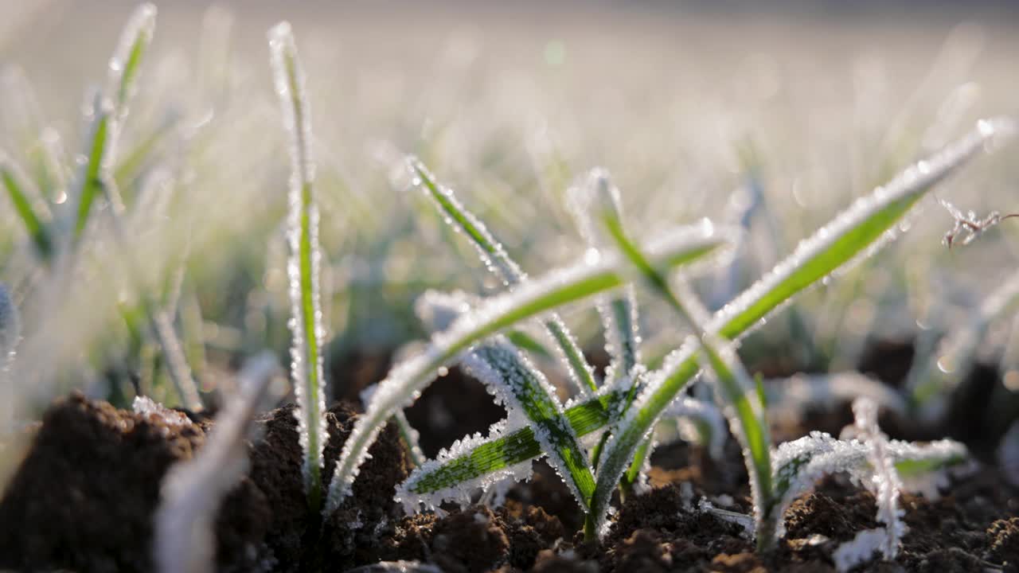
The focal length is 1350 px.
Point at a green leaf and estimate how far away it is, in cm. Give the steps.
Location: (497, 321)
Endpoints: (329, 486), (705, 227)
Size in pixels = √((705 − 329)² + (486 − 227)²) = 457 px
True size ≈ 7.0 cm
Depth = focal length × true size ÷ size in pixels = 1350 × 7.0 ÷ 457 = 20.7 cm
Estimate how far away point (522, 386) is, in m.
0.238
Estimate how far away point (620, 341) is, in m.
0.260
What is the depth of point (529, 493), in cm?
29.2
